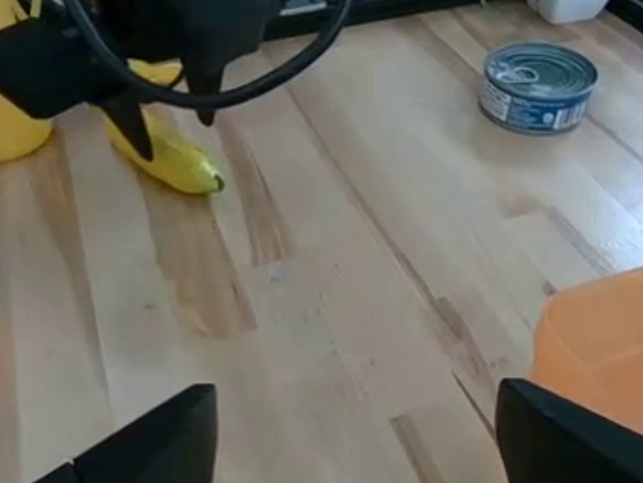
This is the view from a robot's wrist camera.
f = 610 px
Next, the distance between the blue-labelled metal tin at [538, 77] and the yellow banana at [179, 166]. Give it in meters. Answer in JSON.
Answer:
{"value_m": 0.281}
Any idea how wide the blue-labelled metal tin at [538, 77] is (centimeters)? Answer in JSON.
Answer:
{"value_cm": 7.9}
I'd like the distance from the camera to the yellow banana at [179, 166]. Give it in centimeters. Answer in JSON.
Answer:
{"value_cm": 41.5}
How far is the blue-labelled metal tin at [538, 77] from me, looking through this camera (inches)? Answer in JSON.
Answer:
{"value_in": 18.4}
